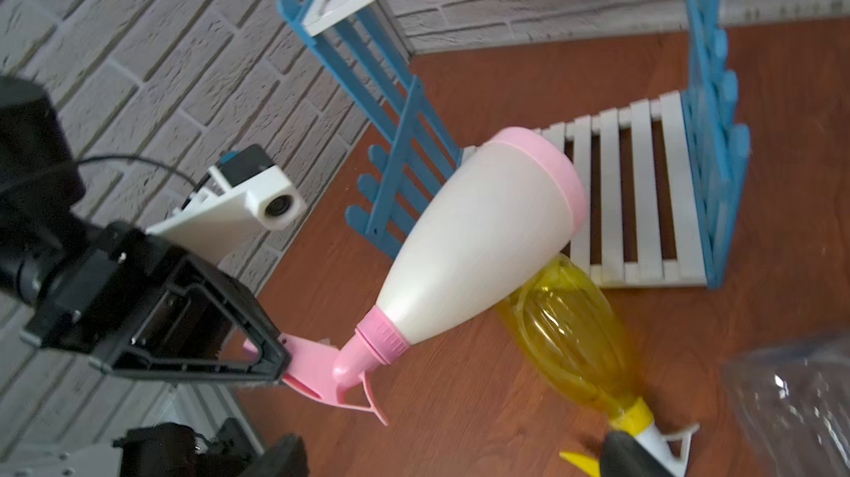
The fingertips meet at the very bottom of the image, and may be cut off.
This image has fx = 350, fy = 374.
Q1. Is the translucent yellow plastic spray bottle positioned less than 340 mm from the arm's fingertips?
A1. yes

